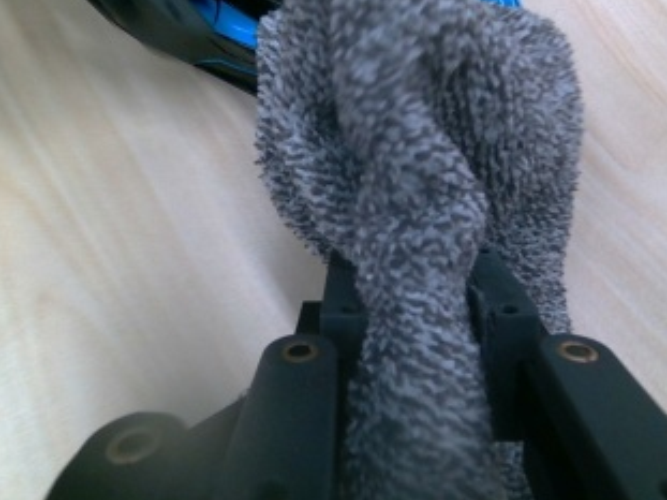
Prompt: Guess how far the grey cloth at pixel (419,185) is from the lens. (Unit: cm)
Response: Roughly 7.8 cm.

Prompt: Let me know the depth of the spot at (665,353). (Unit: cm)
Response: I'd say 11.8 cm.

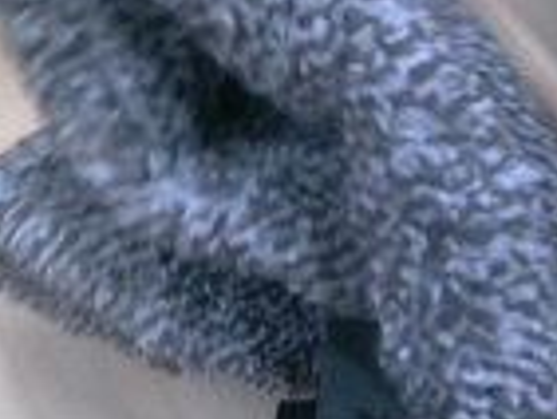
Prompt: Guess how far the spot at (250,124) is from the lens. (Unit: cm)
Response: Roughly 9.7 cm.

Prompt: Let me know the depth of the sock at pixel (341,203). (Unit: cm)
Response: I'd say 9.1 cm.

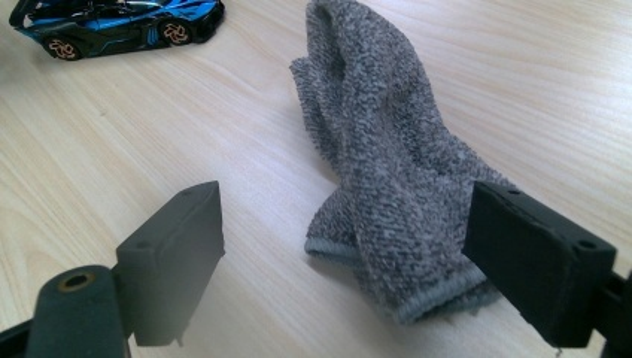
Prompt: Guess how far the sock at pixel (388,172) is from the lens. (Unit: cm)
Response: Roughly 11.9 cm.

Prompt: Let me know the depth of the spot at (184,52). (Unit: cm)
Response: I'd say 24.9 cm.

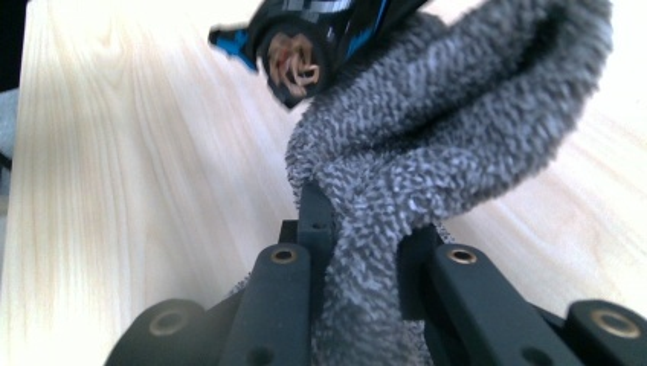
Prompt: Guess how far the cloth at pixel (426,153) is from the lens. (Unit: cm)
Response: Roughly 7.7 cm.

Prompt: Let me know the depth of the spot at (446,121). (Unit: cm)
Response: I'd say 8.0 cm.

